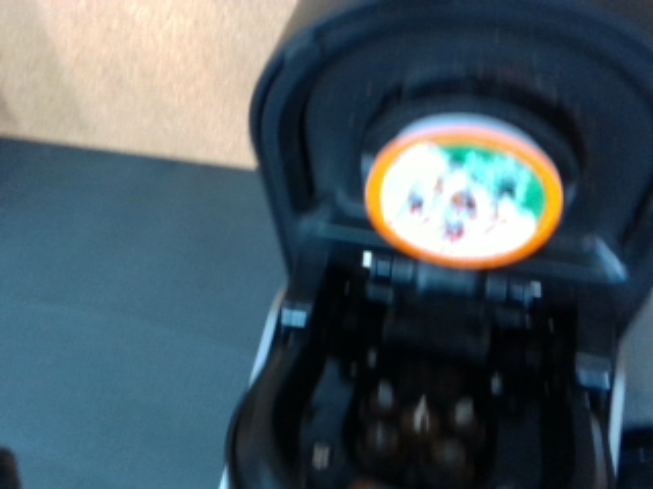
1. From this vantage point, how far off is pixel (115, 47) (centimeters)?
Roughly 54.6 cm.
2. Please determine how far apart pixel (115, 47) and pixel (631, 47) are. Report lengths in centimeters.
Approximately 50.9 cm.
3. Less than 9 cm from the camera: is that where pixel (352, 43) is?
No.
